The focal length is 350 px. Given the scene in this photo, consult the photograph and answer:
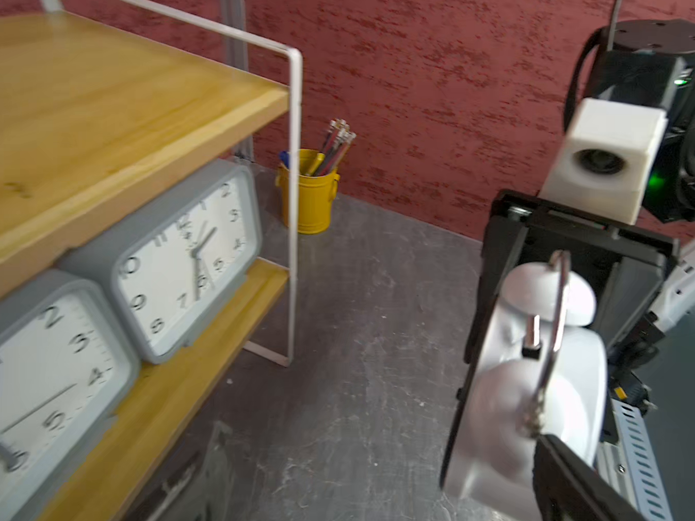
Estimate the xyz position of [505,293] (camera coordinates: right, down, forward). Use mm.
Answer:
(67, 13, 142)

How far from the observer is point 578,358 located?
0.394 ft

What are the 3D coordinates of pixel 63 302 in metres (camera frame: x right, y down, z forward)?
(-0.154, 0.021, 0.206)

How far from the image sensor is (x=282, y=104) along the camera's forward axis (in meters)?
0.25

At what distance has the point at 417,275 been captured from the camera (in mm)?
630

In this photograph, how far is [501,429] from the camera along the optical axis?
107 millimetres

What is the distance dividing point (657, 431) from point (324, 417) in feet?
1.56

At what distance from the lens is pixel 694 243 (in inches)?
15.38

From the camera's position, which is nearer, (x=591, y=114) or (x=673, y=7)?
(x=591, y=114)

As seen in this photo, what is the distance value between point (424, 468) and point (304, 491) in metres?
0.14

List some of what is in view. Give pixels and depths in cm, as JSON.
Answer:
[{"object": "yellow pen cup", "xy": [309, 194], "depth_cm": 61.4}]

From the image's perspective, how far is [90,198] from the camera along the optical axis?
0.472 ft

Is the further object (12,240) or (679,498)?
(679,498)

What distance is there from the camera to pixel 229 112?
0.699ft

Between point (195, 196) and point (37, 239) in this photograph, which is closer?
point (37, 239)

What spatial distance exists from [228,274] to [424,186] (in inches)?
21.68

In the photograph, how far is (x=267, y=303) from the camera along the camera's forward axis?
0.34m

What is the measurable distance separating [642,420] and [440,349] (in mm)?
306
